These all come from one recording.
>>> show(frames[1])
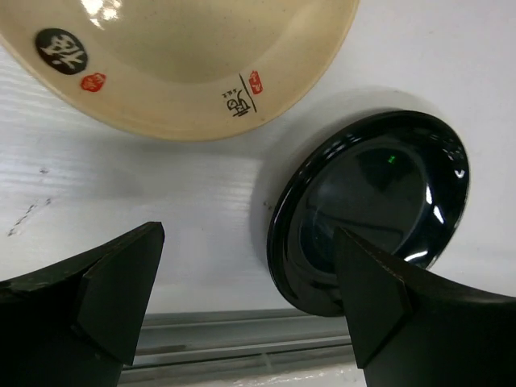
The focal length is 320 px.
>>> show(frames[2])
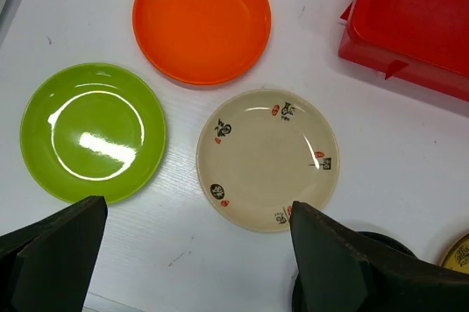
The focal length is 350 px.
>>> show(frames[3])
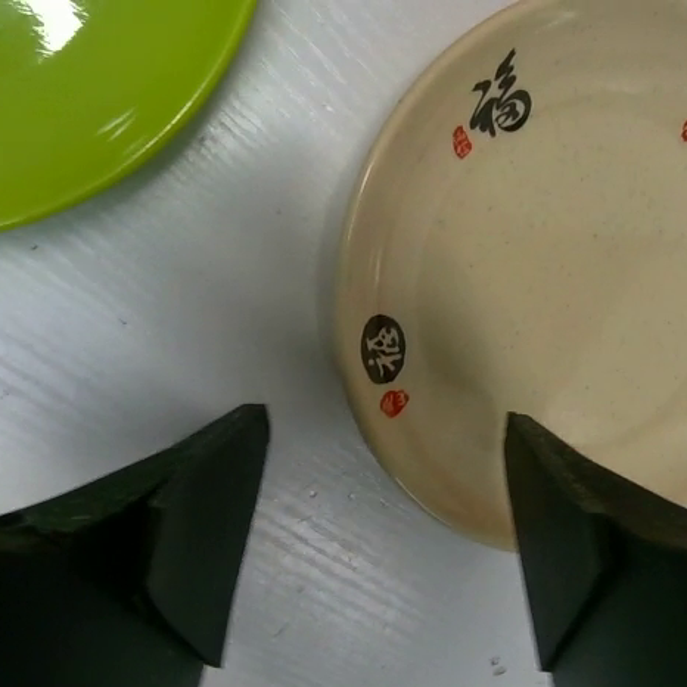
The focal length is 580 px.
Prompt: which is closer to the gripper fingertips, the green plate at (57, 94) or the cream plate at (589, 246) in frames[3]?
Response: The cream plate

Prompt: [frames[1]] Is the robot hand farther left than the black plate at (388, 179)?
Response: Yep

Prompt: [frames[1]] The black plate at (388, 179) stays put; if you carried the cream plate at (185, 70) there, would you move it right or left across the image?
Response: Right

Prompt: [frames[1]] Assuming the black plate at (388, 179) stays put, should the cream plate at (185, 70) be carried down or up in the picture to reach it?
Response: Down

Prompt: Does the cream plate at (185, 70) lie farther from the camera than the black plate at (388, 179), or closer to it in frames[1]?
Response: Closer

